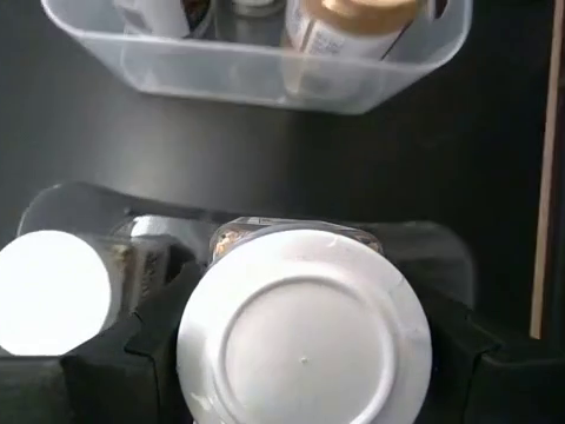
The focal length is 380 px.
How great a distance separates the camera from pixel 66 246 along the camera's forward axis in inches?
4.90

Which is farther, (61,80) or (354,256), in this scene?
(61,80)

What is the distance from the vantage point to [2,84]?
23.3cm

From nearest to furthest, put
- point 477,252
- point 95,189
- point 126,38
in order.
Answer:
1. point 126,38
2. point 95,189
3. point 477,252

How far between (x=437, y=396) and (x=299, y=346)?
3.0cm

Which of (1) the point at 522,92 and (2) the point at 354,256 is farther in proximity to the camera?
(1) the point at 522,92

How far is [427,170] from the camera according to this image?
263 millimetres

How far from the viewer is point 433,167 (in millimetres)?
264

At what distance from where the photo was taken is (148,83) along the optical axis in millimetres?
234

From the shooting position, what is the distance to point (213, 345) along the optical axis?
65 mm

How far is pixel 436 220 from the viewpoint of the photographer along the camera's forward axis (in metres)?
0.261

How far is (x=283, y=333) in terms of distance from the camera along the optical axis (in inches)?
2.61

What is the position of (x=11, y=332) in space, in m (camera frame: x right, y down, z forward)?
(-0.092, 0.041, 0.120)

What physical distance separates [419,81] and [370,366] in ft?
0.800

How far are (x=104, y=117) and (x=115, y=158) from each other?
28 mm

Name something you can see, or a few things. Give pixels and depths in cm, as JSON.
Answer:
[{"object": "white-capped jar", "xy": [301, 342], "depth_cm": 6.6}]

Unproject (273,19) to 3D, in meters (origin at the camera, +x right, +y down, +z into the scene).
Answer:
(-0.007, -0.128, 0.255)

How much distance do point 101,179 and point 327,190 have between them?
0.482 feet
